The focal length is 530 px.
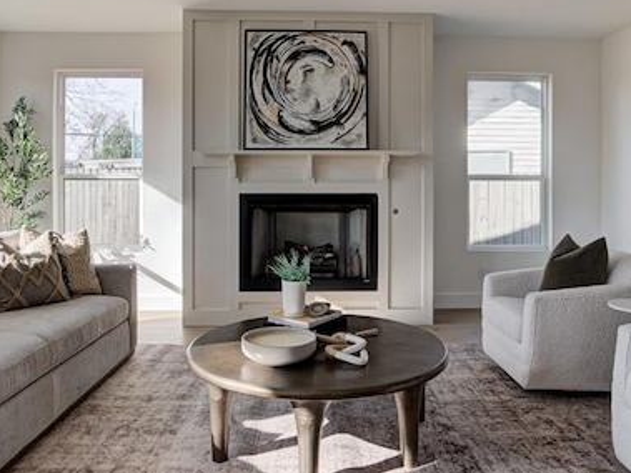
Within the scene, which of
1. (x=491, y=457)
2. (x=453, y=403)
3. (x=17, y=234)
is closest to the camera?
(x=491, y=457)

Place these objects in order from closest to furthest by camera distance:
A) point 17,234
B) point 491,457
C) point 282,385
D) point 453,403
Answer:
point 282,385 → point 491,457 → point 453,403 → point 17,234

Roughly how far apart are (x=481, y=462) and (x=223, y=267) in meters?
2.75

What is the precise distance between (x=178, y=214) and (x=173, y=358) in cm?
185

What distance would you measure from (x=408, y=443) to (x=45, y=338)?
5.49 ft

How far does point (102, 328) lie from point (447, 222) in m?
3.29

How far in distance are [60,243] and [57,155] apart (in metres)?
2.16

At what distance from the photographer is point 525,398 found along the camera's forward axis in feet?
9.36

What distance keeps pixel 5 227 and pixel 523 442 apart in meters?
4.68

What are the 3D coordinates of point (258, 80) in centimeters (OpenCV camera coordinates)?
(-47, -129, 429)

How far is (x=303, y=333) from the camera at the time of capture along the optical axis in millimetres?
2313

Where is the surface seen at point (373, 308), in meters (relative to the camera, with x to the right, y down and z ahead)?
(0.49, 0.60, 4.51)

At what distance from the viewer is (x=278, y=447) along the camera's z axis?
233 cm

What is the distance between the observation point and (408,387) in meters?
1.95

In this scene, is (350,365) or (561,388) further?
(561,388)

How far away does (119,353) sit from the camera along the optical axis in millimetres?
3283

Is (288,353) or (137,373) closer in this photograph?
(288,353)

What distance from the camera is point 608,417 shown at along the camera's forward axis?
2.62 metres

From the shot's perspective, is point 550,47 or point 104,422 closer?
point 104,422

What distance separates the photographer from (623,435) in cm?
206

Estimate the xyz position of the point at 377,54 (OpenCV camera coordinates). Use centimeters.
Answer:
(52, -154, 437)

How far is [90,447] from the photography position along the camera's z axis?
236 cm

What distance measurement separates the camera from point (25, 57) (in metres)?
4.96
